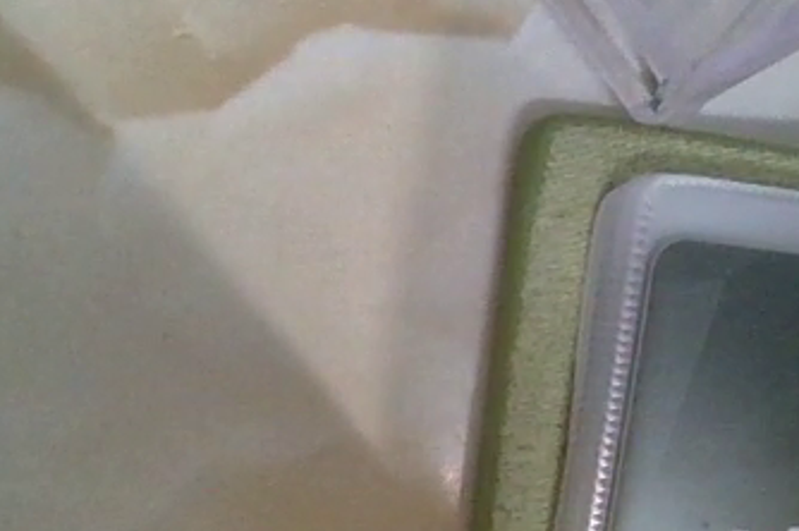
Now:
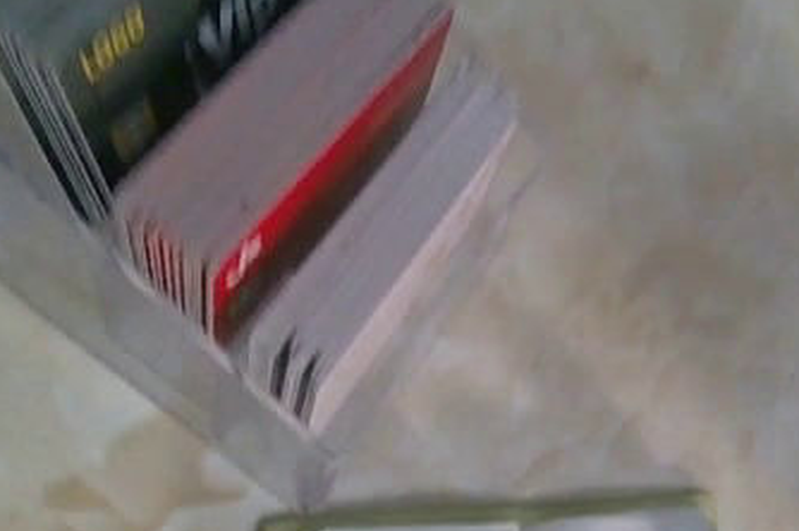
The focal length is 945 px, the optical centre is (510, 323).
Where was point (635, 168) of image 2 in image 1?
out of view
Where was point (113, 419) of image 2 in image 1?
out of view
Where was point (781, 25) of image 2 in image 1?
out of view
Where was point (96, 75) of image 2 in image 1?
out of view
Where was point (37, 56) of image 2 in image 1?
out of view
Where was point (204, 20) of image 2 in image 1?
out of view
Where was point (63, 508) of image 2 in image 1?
out of view
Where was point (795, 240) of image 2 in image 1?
out of view
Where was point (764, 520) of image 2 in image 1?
out of view
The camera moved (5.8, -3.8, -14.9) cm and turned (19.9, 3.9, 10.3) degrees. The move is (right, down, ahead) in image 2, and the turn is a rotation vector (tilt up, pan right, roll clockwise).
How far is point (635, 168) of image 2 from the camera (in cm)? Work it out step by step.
In image 1: out of view, so can't triangulate
Depth ≈ 32.9 cm
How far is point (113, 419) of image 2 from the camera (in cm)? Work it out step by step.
In image 1: out of view, so can't triangulate
Depth ≈ 21.9 cm
